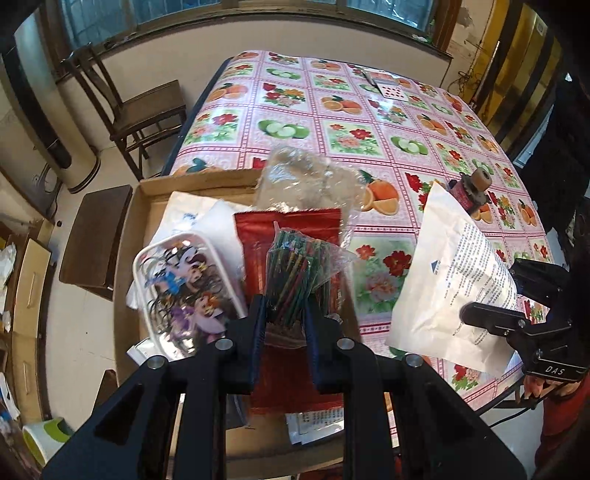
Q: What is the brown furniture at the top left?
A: It is a dark wooden chair.
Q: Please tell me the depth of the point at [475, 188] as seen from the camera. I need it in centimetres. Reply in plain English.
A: Close to 24.9 centimeters.
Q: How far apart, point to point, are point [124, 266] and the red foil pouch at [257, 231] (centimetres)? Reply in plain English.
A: Around 13.2 centimeters.
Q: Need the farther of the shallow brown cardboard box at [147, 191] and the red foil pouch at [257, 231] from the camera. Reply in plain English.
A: the shallow brown cardboard box
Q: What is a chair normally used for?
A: Sitting on
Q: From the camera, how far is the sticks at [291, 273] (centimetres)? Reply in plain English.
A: About 11.9 centimeters.
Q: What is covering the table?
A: A fruit and flower patterned tablecloth
